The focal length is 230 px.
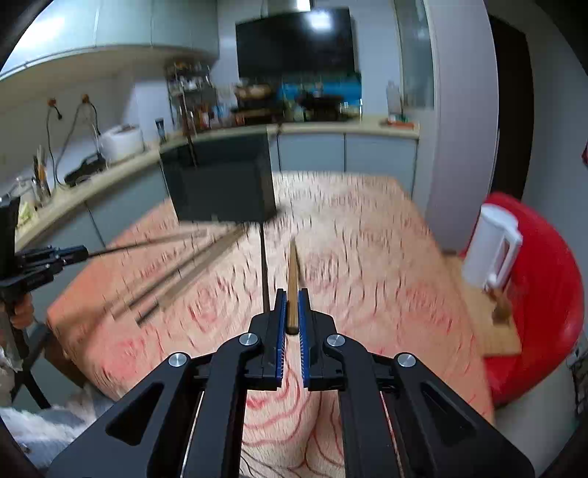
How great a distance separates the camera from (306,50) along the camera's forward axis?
1.146 meters

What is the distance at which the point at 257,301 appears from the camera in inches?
10.18

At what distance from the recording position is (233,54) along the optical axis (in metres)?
1.333

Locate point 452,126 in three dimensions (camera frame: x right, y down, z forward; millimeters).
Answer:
(635, -453, 640)

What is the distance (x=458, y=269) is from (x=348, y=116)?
1295 mm

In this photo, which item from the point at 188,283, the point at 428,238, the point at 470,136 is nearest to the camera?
the point at 188,283

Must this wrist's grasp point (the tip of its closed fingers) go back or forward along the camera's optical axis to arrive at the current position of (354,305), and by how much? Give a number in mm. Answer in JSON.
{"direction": "forward", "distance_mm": 114}

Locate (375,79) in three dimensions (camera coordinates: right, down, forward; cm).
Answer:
(59.4, -115.1, 123.3)

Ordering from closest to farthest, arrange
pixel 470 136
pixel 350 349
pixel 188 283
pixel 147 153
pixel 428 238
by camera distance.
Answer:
pixel 350 349
pixel 188 283
pixel 428 238
pixel 470 136
pixel 147 153

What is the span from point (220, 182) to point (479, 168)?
996 mm

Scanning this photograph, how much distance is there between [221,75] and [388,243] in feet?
6.333

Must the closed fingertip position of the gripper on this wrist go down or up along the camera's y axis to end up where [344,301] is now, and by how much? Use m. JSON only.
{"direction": "down", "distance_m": 0.032}

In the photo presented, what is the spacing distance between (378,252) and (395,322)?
4.94 inches

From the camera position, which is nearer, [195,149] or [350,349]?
[350,349]

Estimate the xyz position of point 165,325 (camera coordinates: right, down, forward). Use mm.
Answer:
(-151, 101, 228)

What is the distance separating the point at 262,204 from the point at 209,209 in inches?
4.35

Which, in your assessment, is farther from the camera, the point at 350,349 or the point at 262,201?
the point at 262,201

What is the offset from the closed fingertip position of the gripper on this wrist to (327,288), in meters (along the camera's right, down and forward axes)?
(0.042, 0.020, 0.140)

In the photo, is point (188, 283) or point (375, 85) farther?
point (375, 85)

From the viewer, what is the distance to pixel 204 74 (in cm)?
136.5

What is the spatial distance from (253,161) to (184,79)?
1434mm

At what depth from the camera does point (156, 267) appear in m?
0.326

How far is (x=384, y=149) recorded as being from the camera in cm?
103.0

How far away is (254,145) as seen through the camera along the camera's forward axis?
14.50 inches

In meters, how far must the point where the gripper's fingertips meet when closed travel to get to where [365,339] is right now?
0.120

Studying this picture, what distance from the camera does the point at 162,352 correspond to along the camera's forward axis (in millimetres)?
197

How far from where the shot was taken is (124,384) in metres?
0.154
